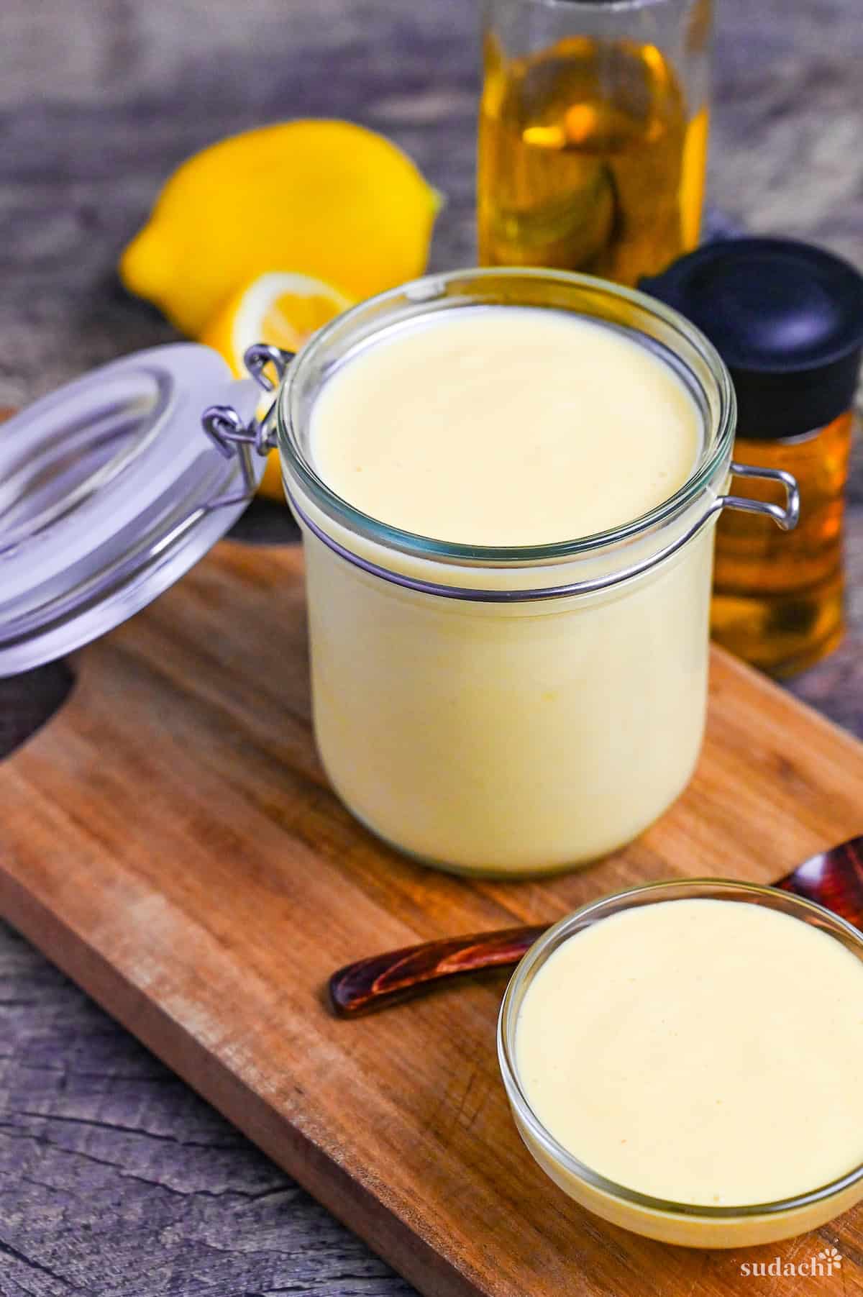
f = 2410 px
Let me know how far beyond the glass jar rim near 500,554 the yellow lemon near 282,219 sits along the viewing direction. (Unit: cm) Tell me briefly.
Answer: Approximately 23.6 centimetres.
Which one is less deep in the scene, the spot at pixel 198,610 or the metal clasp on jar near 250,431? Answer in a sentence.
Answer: It's the metal clasp on jar near 250,431.
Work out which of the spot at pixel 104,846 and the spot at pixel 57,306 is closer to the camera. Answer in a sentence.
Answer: The spot at pixel 104,846 is closer to the camera.
